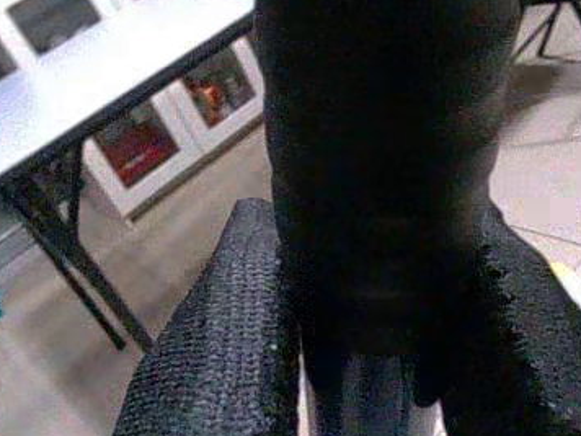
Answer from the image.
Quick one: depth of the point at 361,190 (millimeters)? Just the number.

63

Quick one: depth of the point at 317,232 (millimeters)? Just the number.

68

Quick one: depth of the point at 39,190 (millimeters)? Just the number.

949

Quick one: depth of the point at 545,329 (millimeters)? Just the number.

68

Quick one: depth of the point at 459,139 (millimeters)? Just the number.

61

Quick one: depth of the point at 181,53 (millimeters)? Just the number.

1045

